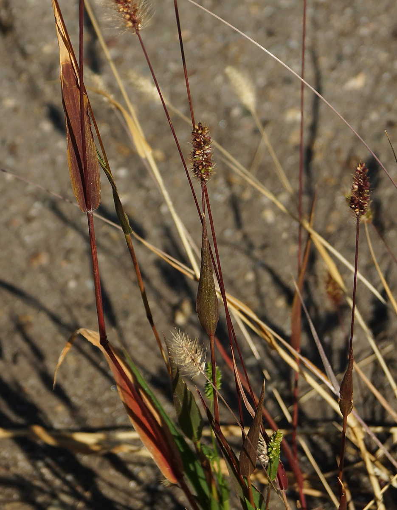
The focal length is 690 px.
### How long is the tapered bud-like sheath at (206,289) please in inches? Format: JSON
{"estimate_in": 1.1}

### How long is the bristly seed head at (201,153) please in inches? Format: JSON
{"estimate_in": 0.5}

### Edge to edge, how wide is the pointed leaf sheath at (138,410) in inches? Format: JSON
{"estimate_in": 0.3}

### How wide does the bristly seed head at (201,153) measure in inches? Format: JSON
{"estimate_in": 0.2}

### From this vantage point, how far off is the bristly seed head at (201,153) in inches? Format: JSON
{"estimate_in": 5.6}

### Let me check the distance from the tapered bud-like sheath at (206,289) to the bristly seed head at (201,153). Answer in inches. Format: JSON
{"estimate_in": 1.2}

